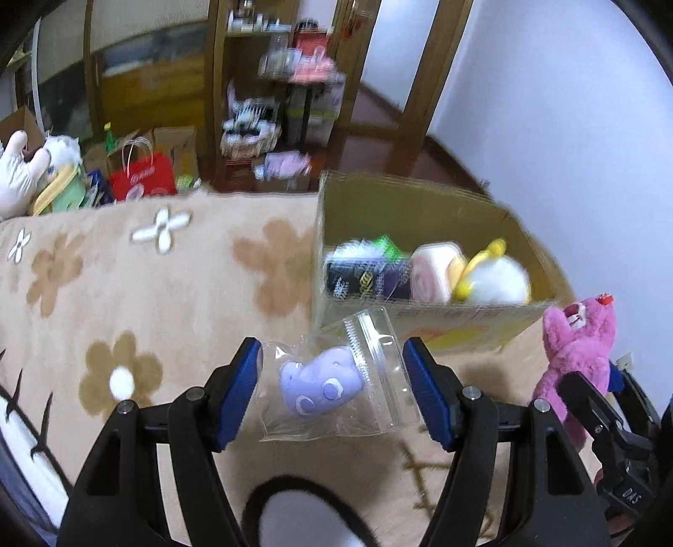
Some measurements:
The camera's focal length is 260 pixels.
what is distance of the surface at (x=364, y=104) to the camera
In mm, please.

Around 1688 millimetres.

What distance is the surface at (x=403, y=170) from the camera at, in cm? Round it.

That's 152 centimetres.

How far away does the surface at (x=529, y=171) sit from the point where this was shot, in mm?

1024 millimetres from the camera.

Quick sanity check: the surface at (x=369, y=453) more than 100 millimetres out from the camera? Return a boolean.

True

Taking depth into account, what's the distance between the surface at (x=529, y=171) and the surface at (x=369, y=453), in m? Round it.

Around 1.51 metres, point to point.

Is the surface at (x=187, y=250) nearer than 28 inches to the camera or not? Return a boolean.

True

